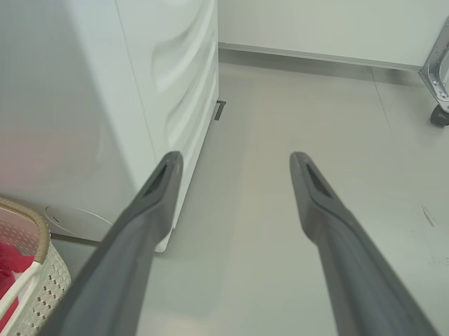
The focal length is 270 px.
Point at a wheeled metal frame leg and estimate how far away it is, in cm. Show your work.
Location: (447, 109)
Edges: (439, 125), (442, 29)
Apparent span = √((442 − 439)² + (125 − 29)²) = 96 px
True span ≈ 24.5 cm
Depth = focal length × true span / apparent span = 270 × 24.5 / 96 = 68.9 cm
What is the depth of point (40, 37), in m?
0.18
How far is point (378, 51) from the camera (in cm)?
73.5
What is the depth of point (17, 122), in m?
0.25
